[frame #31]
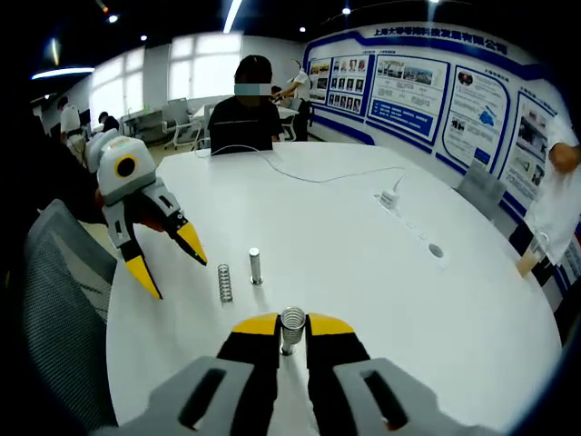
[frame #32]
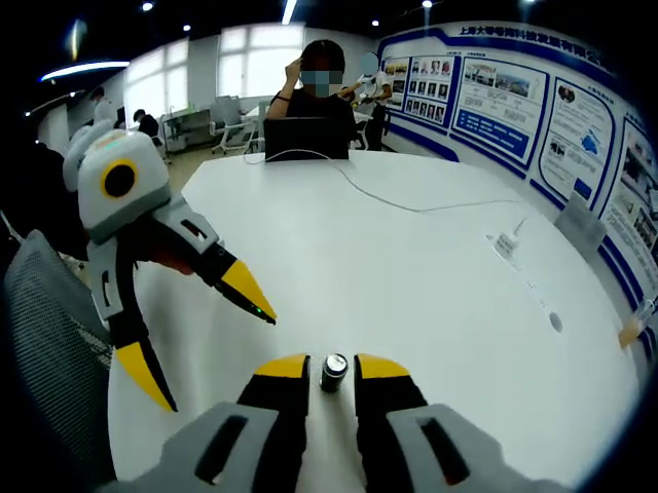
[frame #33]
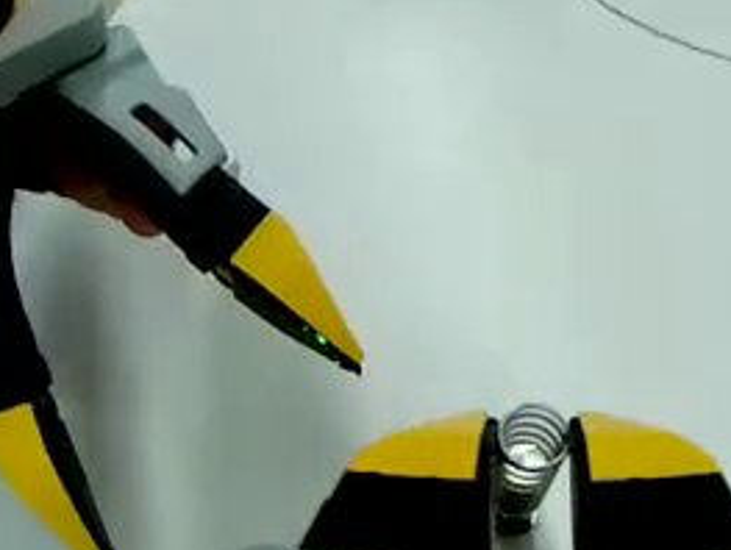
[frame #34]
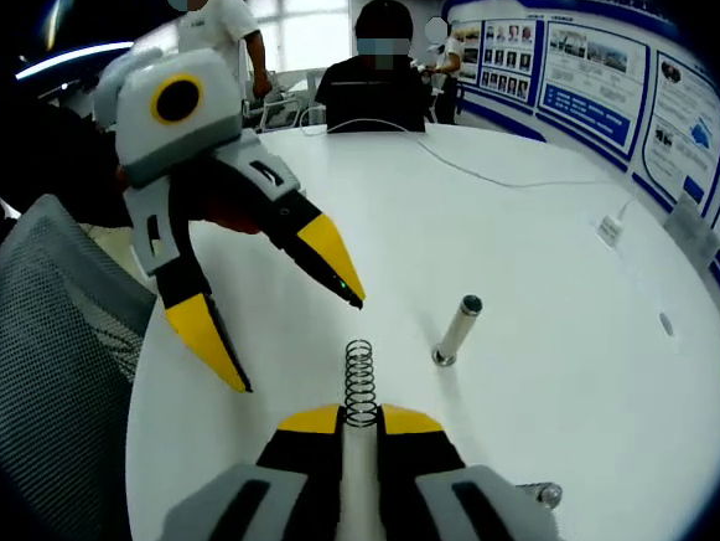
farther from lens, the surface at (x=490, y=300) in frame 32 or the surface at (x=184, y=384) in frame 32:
the surface at (x=490, y=300) in frame 32
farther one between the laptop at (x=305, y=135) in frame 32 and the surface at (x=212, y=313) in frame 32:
the laptop at (x=305, y=135) in frame 32
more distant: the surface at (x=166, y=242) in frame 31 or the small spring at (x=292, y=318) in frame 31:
the surface at (x=166, y=242) in frame 31
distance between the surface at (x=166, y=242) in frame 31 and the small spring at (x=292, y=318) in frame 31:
26.6cm
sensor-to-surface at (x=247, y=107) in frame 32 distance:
334.7cm
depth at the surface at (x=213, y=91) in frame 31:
329.6cm
